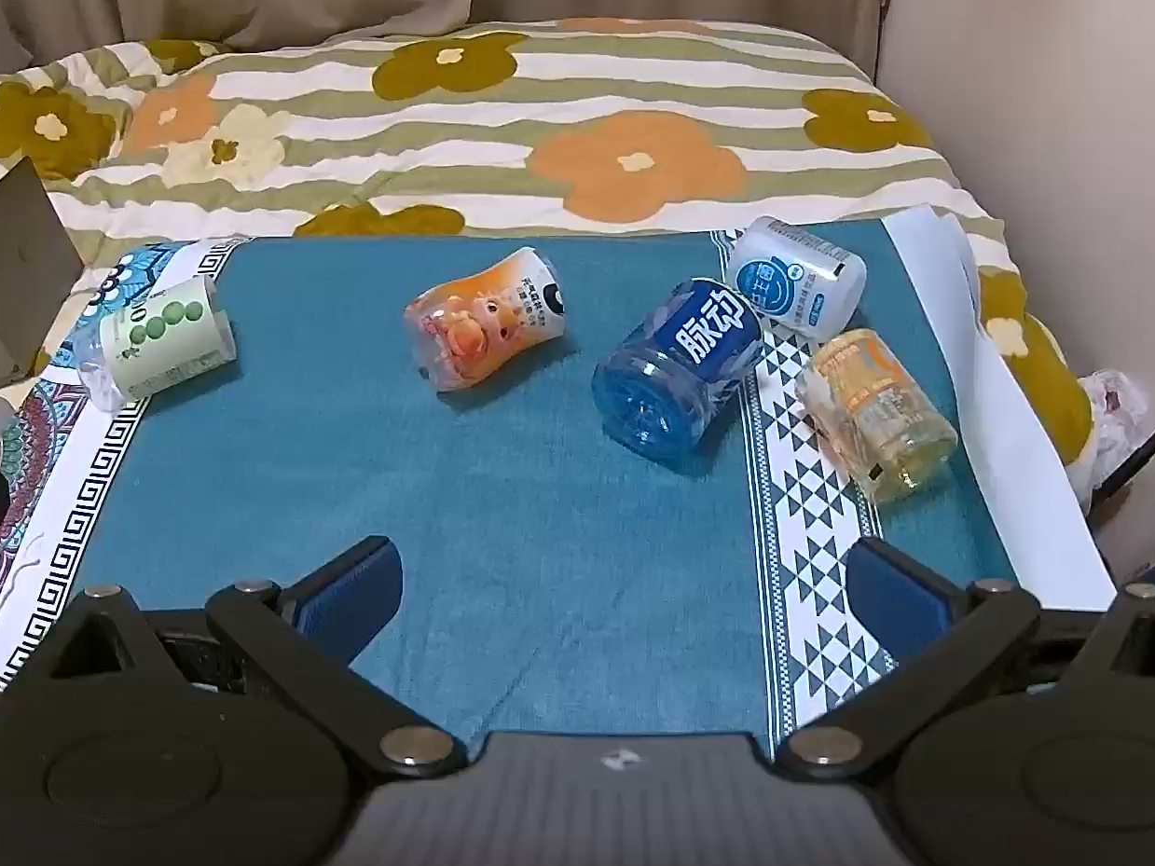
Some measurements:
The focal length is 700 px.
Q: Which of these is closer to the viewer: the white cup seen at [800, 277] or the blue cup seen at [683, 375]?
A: The blue cup, I think.
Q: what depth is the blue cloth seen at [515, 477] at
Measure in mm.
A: 371 mm or so.
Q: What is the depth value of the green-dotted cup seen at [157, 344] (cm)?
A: It's roughly 36.8 cm from the lens.
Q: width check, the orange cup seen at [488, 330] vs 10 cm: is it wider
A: No.
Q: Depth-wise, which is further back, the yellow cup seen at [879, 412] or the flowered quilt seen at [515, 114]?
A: the flowered quilt
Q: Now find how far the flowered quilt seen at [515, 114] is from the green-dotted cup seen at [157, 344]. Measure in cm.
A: Roughly 75.0 cm.
